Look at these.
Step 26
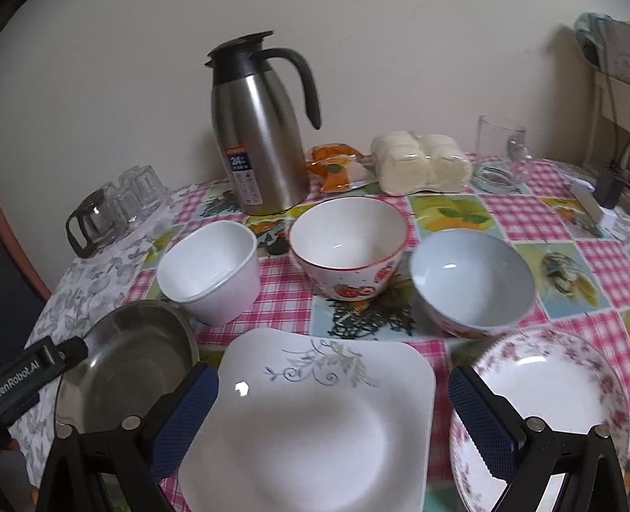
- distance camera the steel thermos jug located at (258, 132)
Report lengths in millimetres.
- 347 mm.
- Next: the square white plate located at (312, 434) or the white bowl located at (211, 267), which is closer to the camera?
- The square white plate.
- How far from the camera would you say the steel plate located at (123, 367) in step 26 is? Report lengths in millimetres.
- 251 mm.
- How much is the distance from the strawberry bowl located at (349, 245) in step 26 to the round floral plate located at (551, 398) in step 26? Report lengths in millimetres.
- 260 mm.
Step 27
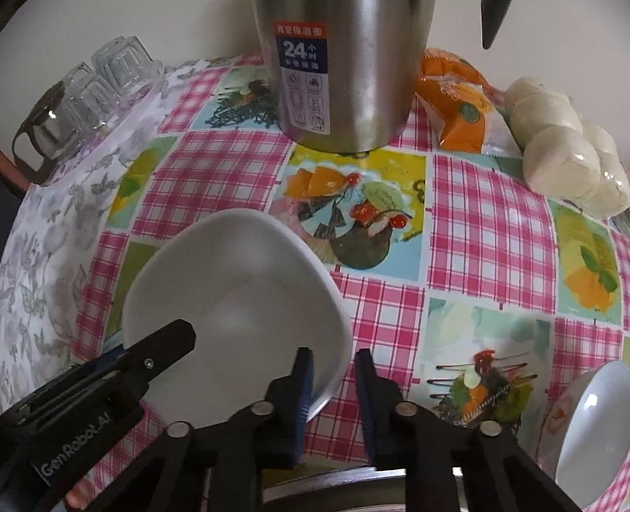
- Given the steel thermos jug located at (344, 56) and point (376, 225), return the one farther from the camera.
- Point (376, 225).
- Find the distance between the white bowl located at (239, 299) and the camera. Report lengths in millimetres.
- 172 mm.
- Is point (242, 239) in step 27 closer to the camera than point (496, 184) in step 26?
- Yes.
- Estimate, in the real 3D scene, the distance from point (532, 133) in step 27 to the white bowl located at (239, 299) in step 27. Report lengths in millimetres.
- 280 mm.
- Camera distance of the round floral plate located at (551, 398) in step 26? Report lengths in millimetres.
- 140 mm.
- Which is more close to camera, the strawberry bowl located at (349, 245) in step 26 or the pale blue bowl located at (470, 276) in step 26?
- The pale blue bowl.
